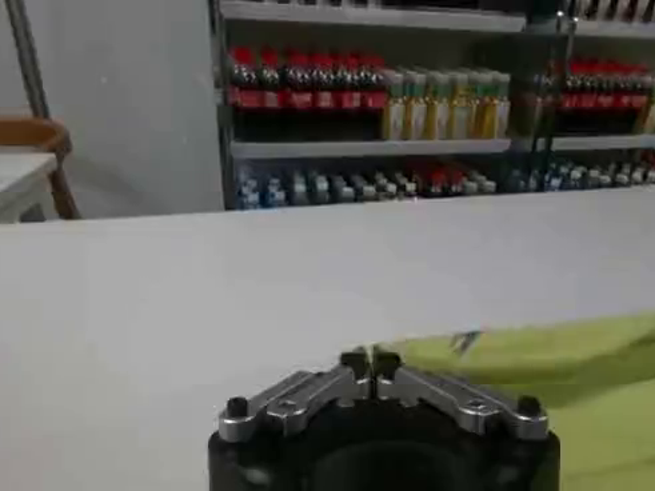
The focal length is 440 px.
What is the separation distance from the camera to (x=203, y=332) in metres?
0.336

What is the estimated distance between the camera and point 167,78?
164.7 centimetres

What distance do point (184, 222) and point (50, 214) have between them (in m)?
1.531

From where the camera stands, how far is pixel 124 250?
467mm

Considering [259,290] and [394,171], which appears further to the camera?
[394,171]

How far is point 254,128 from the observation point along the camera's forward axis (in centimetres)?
127.9

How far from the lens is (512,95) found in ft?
4.600

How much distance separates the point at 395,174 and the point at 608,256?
1093 millimetres

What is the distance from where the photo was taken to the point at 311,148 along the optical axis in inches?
51.03

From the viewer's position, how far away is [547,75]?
1.264 metres

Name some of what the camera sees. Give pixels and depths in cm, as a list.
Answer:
- shirt (635, 360): 28.8 cm

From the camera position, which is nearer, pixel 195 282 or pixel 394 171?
pixel 195 282

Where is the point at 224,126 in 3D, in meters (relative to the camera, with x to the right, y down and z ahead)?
(-0.260, -0.303, 1.132)

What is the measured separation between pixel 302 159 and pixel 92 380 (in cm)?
127.2

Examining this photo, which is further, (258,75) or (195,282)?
(258,75)

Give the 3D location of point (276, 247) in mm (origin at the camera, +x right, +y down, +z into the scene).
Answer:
(-54, 2, 478)

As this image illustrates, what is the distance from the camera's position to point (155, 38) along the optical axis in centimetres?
159.1

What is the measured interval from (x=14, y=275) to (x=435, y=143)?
1.171 metres
